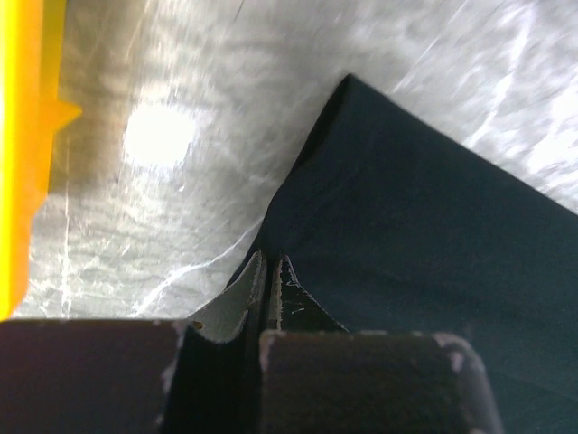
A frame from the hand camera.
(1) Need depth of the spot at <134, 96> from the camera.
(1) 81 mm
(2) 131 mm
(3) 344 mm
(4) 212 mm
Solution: (2)
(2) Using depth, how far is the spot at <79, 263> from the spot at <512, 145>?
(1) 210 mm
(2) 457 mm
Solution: (1)
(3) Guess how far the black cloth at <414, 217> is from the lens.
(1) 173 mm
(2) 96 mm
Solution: (1)
